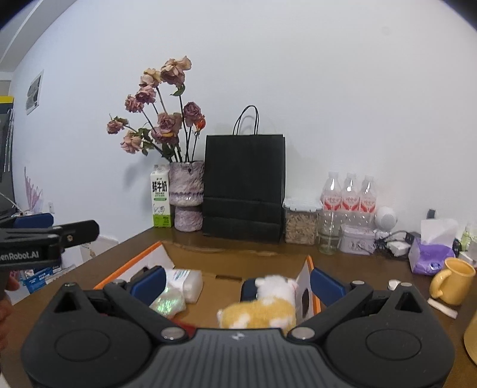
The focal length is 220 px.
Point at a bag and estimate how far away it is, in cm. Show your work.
Pixel: (244, 185)
Edge pixels: (204, 170), (285, 174)
Size in pixels = √((285 - 204)² + (174 - 170)²) = 81 px
Real size ≈ 25.2 cm
Distance = focal length × real size / size in pixels = 220 × 25.2 / 81 = 68.4 cm
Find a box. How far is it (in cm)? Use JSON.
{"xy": [191, 257], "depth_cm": 47.7}
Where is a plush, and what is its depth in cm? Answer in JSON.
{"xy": [262, 307], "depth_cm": 26.4}
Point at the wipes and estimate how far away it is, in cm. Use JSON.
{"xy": [185, 281], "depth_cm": 37.7}
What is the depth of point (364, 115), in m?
0.591
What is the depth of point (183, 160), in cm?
71.1
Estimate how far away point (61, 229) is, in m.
0.126
